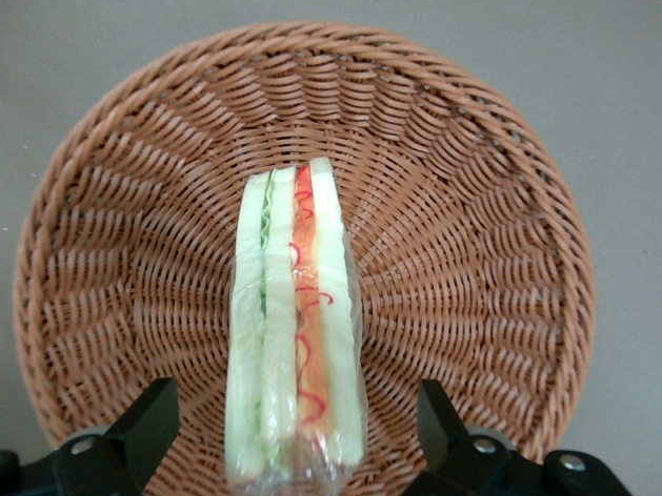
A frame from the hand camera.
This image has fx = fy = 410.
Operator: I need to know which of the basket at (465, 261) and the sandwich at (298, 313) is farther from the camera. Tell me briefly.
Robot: For the basket at (465, 261) versus the sandwich at (298, 313), the deeper object is the basket.
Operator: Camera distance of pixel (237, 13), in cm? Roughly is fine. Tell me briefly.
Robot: The range from the camera to pixel (237, 13) is 25 cm.
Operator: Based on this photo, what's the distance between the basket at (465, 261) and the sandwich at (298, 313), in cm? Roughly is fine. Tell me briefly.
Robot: Taking depth into account, the basket at (465, 261) and the sandwich at (298, 313) are 13 cm apart.
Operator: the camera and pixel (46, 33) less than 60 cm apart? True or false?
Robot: true
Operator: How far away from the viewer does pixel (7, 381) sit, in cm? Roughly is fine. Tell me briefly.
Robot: The estimated depth of pixel (7, 381) from the camera is 26 cm.
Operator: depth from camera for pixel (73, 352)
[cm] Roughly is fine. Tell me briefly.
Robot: Looking through the camera, pixel (73, 352) is about 22 cm away.
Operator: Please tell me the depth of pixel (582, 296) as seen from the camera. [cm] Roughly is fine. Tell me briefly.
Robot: Pixel (582, 296) lies at roughly 20 cm from the camera.
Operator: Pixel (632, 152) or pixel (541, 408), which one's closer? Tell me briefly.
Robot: The nearer to the camera, of pixel (541, 408) and pixel (632, 152), is pixel (541, 408).
